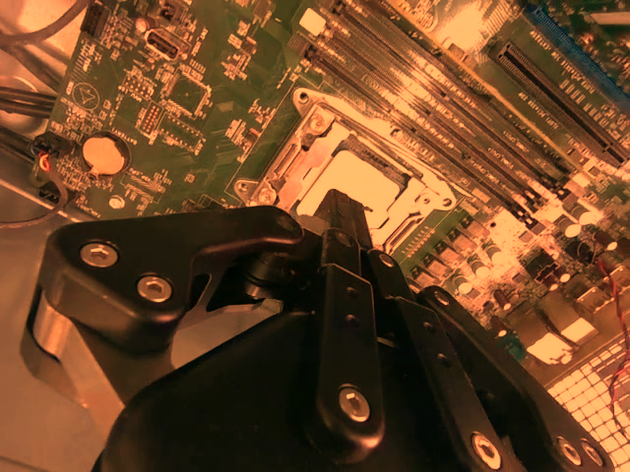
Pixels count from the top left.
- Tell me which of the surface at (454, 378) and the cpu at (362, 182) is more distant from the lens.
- The cpu at (362, 182)
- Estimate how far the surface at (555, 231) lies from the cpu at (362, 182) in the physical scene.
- ~12.0 centimetres
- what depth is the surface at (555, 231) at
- ~22.4 centimetres
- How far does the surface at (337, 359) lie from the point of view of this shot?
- ~7.0 centimetres
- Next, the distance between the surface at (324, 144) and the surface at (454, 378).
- ~13.6 centimetres
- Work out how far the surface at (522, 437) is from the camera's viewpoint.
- ~8.4 centimetres
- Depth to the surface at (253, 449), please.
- ~5.6 centimetres
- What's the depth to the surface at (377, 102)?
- ~18.7 centimetres
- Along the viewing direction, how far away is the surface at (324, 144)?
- ~19.1 centimetres
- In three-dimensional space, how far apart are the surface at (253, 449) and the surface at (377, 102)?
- ~16.6 centimetres
